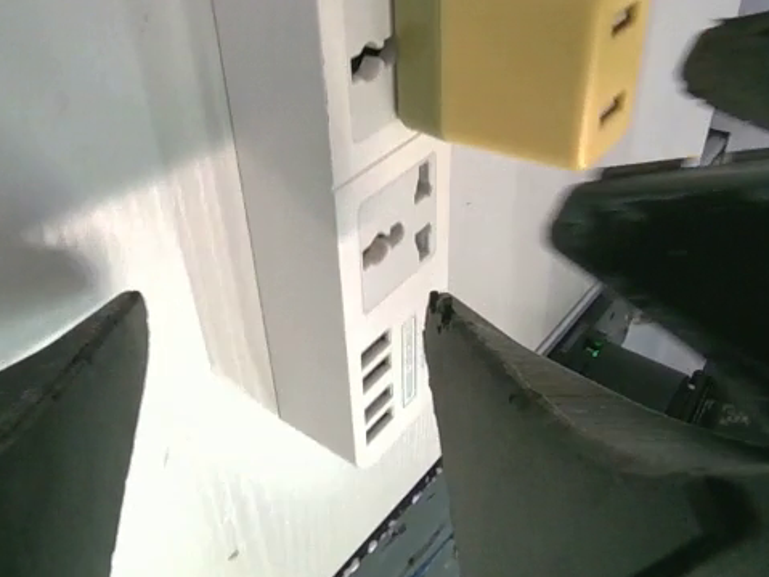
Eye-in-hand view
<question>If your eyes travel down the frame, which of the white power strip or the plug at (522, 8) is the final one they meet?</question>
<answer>the white power strip</answer>
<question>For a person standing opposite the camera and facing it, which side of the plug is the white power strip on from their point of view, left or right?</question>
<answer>right</answer>
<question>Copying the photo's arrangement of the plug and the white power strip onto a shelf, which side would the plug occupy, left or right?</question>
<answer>right</answer>
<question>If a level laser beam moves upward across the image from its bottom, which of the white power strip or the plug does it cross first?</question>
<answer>the white power strip</answer>
